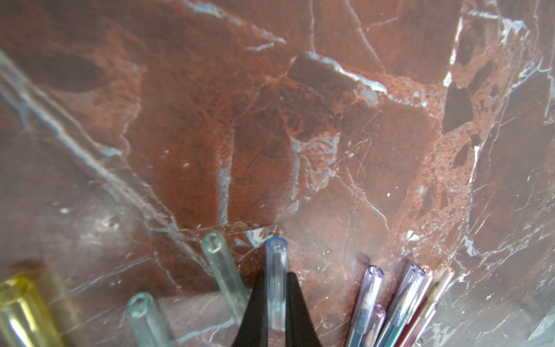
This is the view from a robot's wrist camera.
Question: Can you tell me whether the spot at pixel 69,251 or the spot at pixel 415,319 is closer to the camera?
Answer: The closer one is the spot at pixel 69,251.

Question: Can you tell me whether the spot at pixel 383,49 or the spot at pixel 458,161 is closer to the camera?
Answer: The closer one is the spot at pixel 383,49.

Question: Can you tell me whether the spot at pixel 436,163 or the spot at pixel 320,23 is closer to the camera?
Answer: The closer one is the spot at pixel 320,23.

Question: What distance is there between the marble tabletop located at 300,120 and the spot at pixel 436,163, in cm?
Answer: roughly 9.6 cm

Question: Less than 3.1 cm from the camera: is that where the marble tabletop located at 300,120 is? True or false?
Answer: False

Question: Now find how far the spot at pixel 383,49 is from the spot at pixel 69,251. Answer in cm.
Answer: My estimate is 13.5 cm.

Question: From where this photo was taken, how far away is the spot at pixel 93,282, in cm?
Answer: Looks like 6.9 cm.

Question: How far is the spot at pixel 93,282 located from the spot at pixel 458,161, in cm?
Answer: I get 19.6 cm.

